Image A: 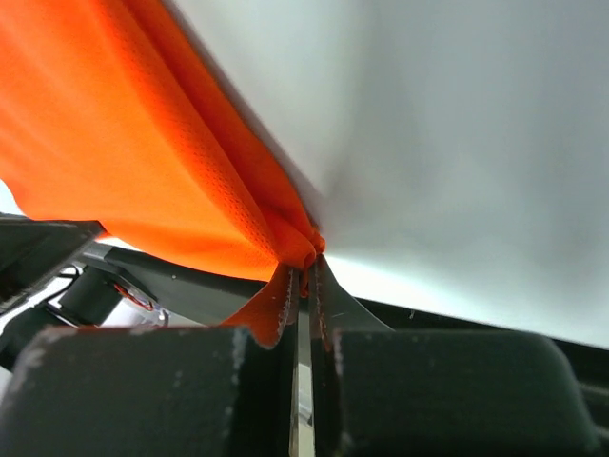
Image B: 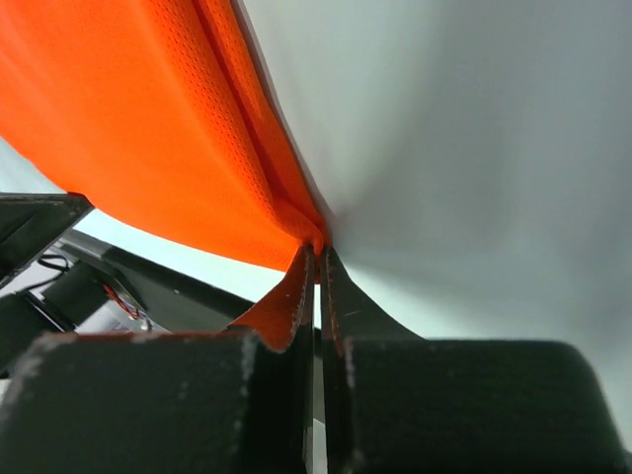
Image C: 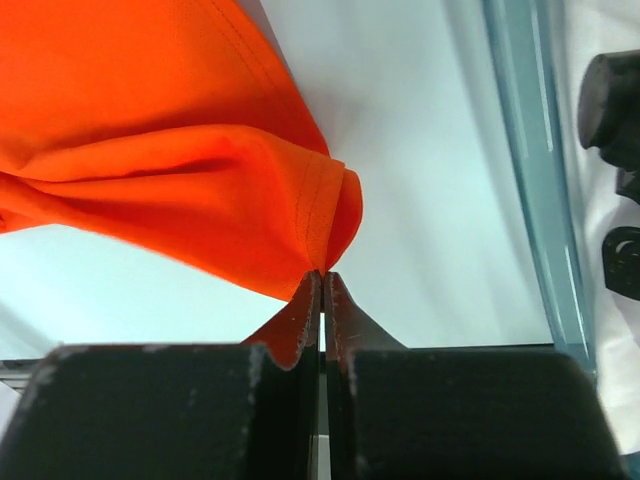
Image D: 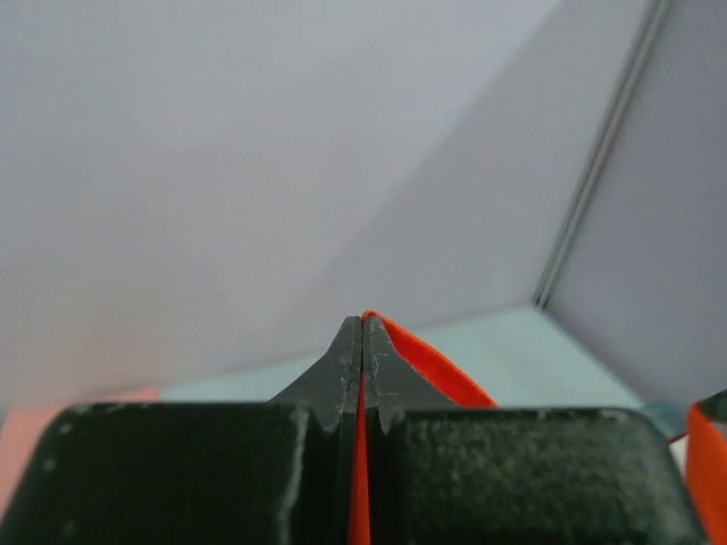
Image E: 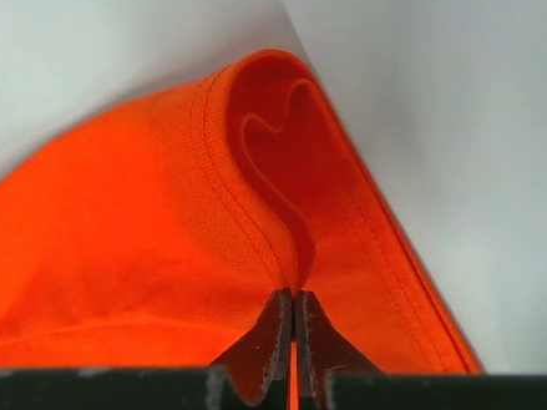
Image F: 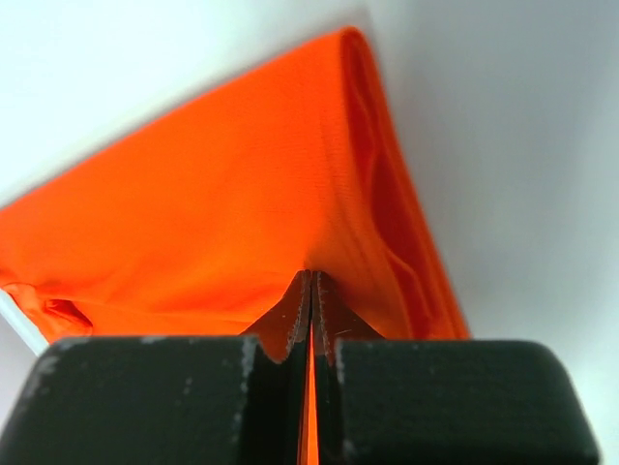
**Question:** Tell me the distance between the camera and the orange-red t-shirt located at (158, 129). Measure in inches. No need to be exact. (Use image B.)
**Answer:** About 7 in from the camera.

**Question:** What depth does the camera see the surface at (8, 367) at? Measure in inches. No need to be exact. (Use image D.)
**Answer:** The surface at (8, 367) sits about 26 in away.

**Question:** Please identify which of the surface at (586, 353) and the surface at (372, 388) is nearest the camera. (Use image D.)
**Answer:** Pretty sure it's the surface at (372, 388).

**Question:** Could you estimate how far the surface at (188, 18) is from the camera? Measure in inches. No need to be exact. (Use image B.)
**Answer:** It's about 5 in away.

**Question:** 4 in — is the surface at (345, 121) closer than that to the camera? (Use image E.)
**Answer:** No.

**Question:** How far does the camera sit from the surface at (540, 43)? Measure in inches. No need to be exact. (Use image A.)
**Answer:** Somewhere near 3 in.

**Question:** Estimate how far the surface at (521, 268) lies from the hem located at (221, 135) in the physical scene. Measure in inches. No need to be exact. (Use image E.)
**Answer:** They're about 5 in apart.

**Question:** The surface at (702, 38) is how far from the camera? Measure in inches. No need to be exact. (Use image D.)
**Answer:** Close to 29 in.

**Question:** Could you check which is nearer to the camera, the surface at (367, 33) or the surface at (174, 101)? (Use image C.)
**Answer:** The surface at (367, 33), I think.

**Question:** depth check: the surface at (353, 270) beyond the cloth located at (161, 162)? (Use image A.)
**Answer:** Yes.

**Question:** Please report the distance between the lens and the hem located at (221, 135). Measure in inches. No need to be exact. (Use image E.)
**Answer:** Estimated at 6 in.

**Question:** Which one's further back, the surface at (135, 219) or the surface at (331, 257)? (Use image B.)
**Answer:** The surface at (135, 219), it's more distant.

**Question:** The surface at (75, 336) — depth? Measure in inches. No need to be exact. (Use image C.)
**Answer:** 19 in.

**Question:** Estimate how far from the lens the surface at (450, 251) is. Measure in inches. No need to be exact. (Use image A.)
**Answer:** Looks like 5 in.

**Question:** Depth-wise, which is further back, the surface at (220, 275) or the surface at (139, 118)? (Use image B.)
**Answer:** That's the surface at (220, 275).

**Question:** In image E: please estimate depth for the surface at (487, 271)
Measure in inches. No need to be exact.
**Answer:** Its depth is about 8 in.

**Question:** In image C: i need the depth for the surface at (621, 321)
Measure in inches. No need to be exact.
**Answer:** Its depth is about 6 in.

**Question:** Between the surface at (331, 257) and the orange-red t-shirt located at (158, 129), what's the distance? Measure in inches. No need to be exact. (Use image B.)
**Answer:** They're about 4 in apart.

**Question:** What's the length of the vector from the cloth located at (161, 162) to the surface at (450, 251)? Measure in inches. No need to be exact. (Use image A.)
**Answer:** Just about 5 in.

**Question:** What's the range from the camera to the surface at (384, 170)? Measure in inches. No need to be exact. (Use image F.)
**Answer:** The depth is 5 in.

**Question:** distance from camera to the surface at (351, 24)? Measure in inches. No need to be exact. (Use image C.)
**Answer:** About 7 in.

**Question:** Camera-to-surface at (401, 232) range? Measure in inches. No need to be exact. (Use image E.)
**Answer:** Roughly 8 in.

